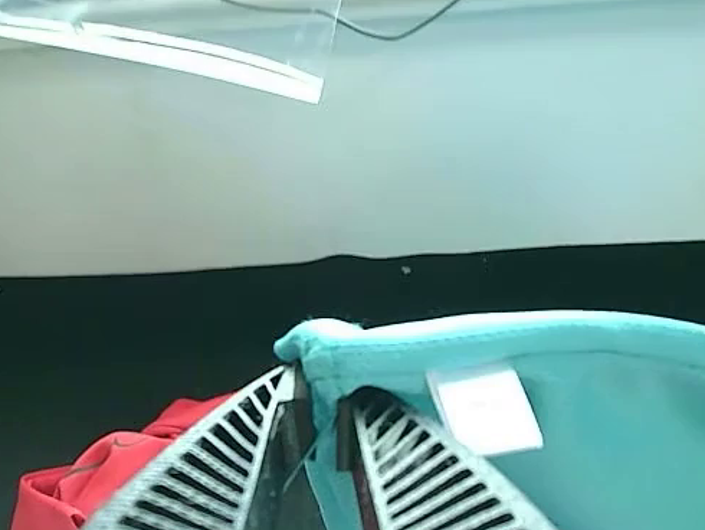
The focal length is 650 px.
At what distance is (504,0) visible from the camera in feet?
2.697

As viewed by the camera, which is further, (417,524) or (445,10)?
(445,10)

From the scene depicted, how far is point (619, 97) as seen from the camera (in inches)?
34.76

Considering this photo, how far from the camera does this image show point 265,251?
1.067m

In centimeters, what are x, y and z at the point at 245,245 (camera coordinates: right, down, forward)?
(-17.3, -3.1, 106.3)

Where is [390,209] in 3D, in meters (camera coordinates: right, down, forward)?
(0.059, -0.085, 1.007)

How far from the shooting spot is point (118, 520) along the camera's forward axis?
8.7 cm

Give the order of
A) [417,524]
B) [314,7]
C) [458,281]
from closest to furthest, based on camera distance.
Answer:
1. [417,524]
2. [314,7]
3. [458,281]

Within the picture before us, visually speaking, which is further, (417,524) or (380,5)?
(380,5)

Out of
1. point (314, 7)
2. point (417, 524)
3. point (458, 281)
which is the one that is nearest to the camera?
point (417, 524)

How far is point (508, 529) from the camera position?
0.282ft

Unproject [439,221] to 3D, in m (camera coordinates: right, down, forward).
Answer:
(0.135, -0.068, 1.015)

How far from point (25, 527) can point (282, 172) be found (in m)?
0.592

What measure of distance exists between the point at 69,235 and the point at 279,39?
493 millimetres

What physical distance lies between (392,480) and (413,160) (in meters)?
0.880

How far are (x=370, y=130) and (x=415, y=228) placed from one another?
17.7 centimetres

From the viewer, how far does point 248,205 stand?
3.335 feet

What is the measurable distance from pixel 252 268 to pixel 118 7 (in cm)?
44.2

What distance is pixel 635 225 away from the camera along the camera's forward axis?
39.35 inches

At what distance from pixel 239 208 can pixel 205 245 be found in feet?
0.316

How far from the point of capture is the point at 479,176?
965mm

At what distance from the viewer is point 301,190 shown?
0.995 meters
